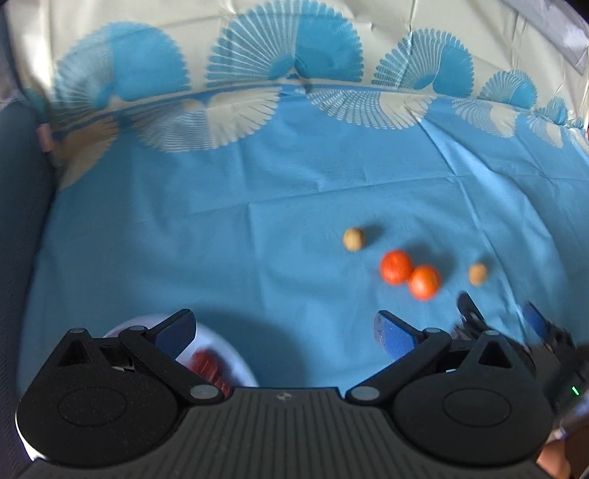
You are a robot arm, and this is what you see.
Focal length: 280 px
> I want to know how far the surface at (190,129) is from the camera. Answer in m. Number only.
0.388
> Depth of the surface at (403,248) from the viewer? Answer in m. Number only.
0.303
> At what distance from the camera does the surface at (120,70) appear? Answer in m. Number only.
0.310
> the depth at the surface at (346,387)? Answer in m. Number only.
0.233
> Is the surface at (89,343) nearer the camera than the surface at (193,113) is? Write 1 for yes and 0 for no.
1
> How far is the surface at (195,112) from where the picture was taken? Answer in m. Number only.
0.399
